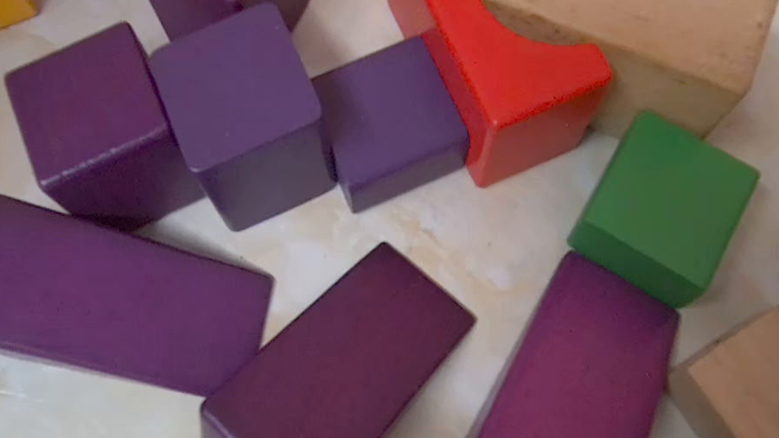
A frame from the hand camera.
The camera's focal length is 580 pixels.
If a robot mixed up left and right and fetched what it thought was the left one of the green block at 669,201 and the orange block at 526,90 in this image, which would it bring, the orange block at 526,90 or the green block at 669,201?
The green block
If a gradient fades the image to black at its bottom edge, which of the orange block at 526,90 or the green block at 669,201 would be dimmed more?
The green block
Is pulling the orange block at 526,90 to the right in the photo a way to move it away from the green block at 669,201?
No
